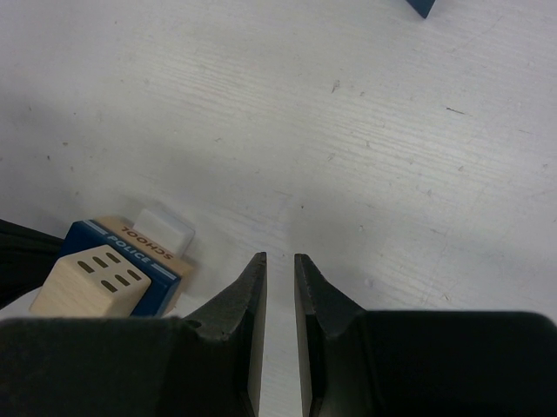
In 3D, how far are the fingertips from the blue block located at (85, 234)?
A. 0.193 m B. 0.050 m C. 0.379 m D. 0.098 m
D

